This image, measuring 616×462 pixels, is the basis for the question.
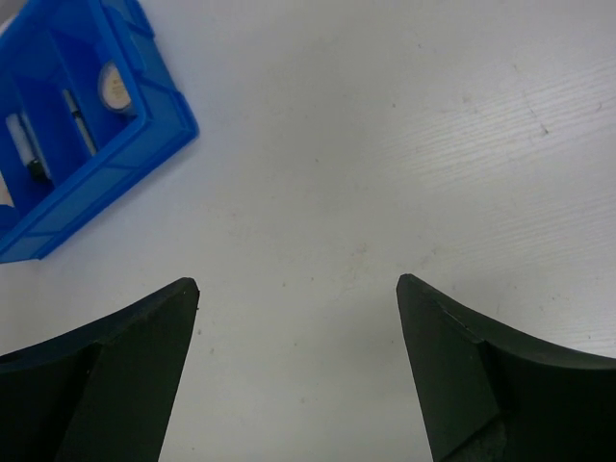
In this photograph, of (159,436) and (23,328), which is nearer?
(159,436)

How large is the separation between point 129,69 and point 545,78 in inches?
13.82

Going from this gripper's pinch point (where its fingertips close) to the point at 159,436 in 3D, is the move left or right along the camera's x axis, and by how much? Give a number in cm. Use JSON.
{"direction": "left", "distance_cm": 4.0}

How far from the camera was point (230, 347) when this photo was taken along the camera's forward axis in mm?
419

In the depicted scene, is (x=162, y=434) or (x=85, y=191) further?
(x=85, y=191)

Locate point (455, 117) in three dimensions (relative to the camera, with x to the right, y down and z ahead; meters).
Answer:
(0.121, -0.096, 0.315)

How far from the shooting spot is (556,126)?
288 mm

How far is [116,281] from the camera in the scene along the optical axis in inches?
18.79

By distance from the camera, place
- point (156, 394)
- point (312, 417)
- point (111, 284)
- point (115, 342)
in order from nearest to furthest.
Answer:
point (115, 342), point (156, 394), point (312, 417), point (111, 284)

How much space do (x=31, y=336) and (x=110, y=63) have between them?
1.353ft

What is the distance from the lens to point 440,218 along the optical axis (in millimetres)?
326

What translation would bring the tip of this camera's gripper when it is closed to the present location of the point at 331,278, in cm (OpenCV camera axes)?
(2.6, 2.4, 21.9)

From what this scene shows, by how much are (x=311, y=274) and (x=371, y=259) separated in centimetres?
6.2

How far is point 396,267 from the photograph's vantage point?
0.344m

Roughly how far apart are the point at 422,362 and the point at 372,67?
0.290 metres

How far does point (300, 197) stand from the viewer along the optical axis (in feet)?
1.227

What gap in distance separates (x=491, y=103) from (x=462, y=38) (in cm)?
5.9

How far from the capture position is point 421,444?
1.140ft

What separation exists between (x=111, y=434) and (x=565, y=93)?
1.133 ft

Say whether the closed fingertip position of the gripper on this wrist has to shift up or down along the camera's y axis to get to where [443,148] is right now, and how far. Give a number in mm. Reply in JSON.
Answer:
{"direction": "up", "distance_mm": 91}

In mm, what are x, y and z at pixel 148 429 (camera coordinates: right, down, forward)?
(-45, 55, 105)

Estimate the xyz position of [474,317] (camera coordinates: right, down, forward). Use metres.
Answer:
(0.043, 0.022, 0.098)

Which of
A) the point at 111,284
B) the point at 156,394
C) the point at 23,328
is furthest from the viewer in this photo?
the point at 23,328

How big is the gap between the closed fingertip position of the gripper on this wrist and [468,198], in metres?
0.221

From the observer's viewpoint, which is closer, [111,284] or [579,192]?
[579,192]

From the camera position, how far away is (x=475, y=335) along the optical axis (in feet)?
0.279

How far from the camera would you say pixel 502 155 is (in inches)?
11.96
